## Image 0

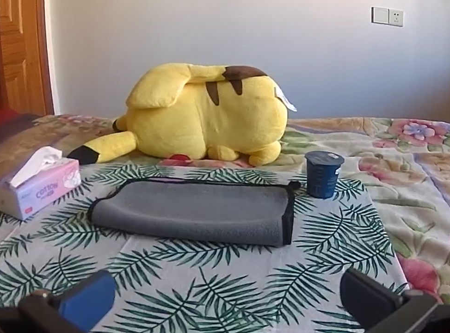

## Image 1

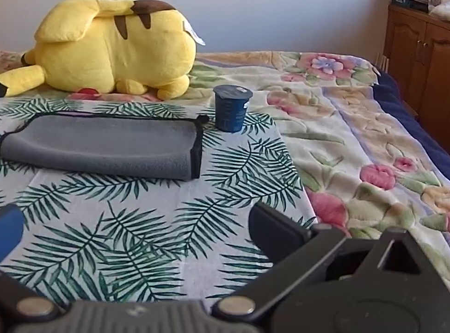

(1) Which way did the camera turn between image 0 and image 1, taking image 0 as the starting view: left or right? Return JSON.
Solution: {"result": "right"}
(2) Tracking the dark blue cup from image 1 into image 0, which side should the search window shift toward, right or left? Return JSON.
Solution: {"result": "right"}
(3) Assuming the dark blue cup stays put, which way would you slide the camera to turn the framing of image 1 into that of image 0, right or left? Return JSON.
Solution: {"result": "left"}
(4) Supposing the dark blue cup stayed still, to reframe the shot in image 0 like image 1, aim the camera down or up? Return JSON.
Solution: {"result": "down"}
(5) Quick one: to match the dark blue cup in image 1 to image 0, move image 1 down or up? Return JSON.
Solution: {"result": "down"}
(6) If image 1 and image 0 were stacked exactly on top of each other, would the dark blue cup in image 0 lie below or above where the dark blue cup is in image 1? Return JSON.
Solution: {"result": "below"}
